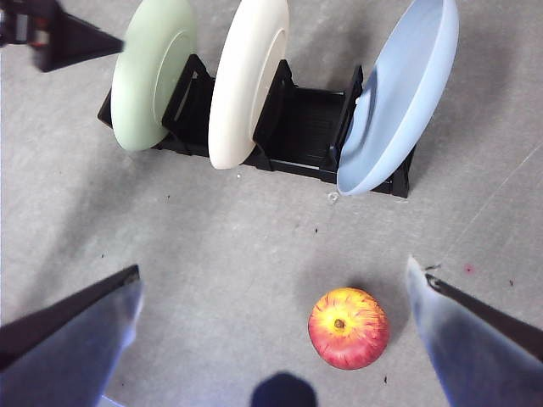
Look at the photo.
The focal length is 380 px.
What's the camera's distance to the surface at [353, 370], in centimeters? ~6.4 cm
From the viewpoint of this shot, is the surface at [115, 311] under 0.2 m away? Yep
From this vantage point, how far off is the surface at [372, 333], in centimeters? ~32.7 cm
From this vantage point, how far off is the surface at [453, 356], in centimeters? ~9.2 cm
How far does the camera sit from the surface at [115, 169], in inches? ~22.5 in
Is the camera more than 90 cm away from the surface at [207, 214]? Nope
